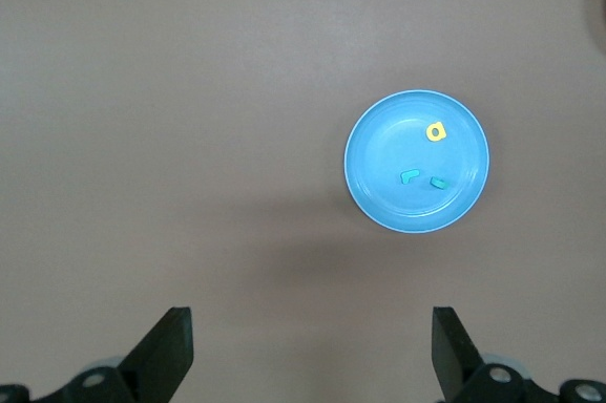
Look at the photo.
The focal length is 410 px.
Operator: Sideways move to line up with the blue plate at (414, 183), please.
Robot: right: 115 mm
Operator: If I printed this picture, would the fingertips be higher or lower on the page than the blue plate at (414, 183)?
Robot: lower
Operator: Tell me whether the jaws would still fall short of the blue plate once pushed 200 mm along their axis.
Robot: yep
